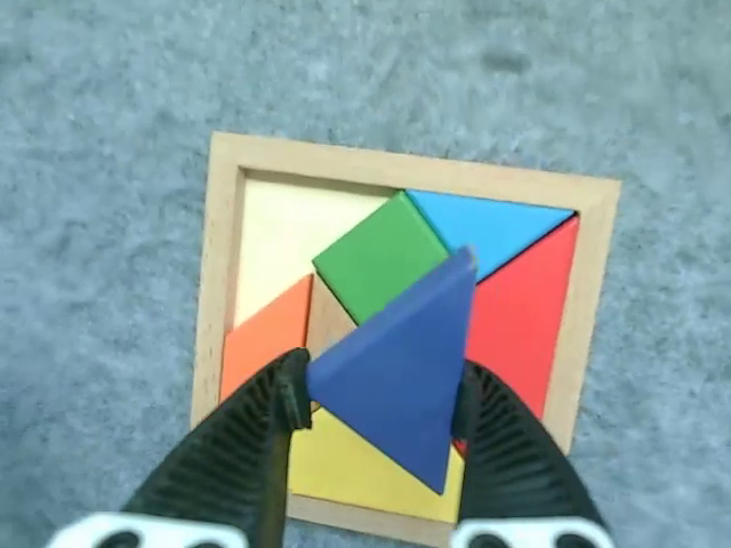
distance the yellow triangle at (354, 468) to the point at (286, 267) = 7 cm
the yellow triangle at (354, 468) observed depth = 16 cm
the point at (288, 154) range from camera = 15 cm
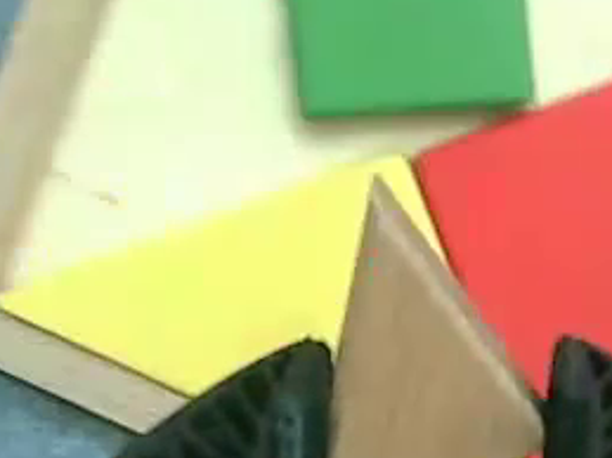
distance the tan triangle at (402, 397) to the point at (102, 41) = 8 cm
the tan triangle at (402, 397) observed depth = 11 cm
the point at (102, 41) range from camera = 17 cm
